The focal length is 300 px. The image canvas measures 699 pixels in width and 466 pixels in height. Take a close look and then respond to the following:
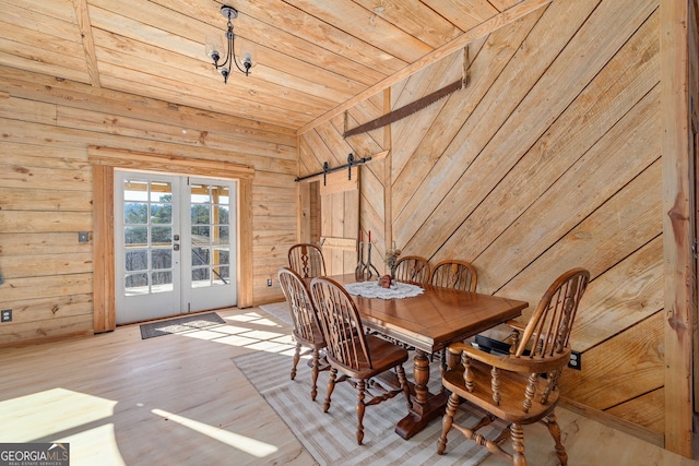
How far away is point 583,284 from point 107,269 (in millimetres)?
4391

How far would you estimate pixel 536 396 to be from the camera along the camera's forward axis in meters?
1.42

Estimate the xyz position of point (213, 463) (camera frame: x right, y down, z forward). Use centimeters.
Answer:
(-71, 120, 155)

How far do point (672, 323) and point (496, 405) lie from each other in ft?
3.72

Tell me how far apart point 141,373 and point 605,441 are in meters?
3.28

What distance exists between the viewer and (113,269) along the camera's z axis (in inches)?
138

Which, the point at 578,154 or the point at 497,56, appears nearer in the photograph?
the point at 578,154

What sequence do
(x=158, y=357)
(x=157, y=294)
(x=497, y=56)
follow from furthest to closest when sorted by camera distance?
1. (x=157, y=294)
2. (x=158, y=357)
3. (x=497, y=56)

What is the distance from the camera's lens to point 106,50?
8.66ft

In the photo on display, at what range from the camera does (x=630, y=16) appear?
1.71m

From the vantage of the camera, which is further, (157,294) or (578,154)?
(157,294)

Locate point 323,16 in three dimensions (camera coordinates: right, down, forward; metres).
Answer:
(-0.19, -1.61, 2.23)

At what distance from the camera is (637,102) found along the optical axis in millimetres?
1699

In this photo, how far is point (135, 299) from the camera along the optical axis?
148 inches

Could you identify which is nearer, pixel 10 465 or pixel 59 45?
pixel 10 465

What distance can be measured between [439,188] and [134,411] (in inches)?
112

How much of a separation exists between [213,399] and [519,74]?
320cm

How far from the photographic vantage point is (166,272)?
395 centimetres

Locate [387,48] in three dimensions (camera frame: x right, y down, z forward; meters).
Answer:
(0.33, -1.62, 2.63)

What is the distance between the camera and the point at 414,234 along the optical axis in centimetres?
296

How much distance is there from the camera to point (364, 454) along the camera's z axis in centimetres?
160

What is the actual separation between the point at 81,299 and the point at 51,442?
2124 millimetres

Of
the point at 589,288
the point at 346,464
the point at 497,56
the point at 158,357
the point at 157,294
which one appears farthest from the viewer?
the point at 157,294
